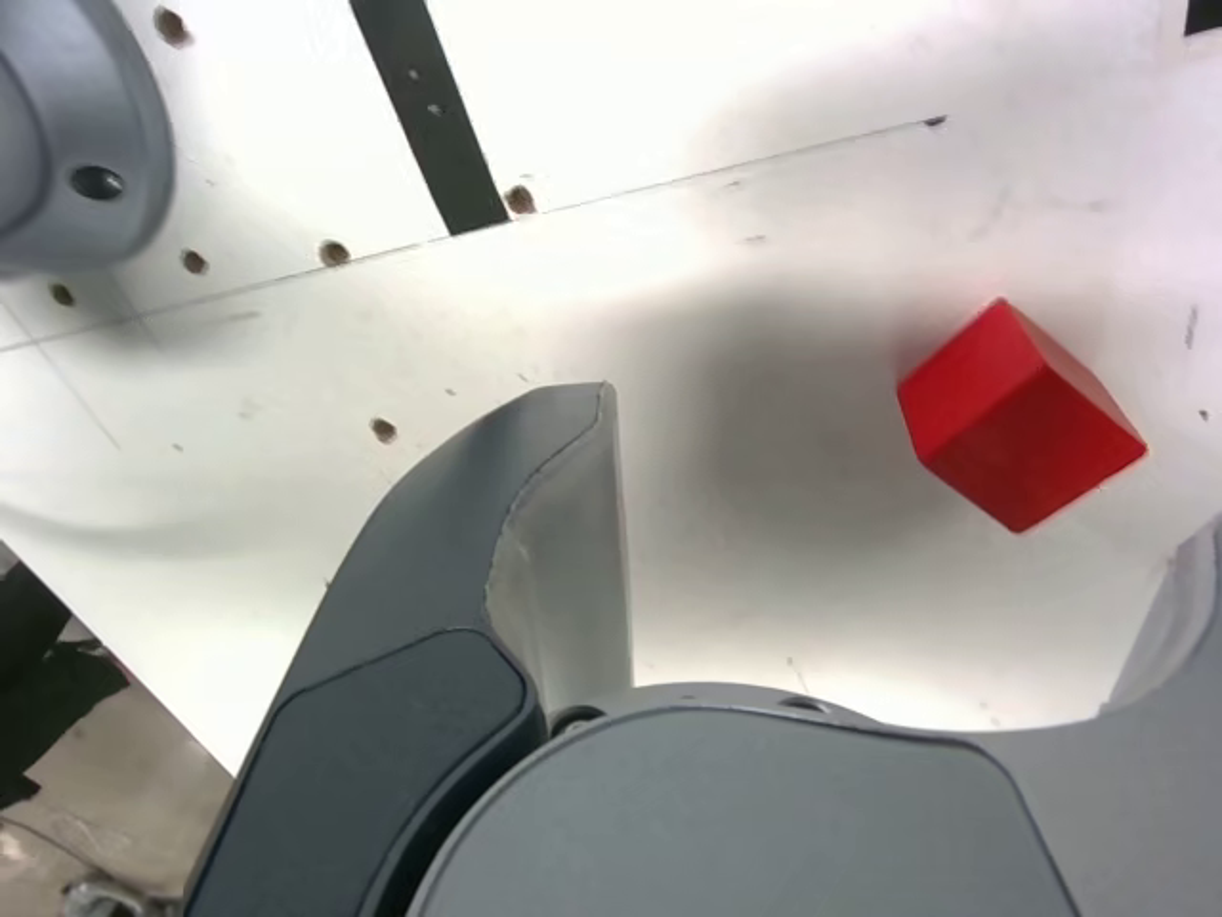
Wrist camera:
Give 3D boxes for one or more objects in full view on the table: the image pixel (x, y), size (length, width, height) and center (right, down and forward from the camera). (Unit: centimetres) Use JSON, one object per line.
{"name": "red cube", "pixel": [1009, 419], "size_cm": [4.1, 4.1, 4.0], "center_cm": [11.2, -1.5, 20.8]}

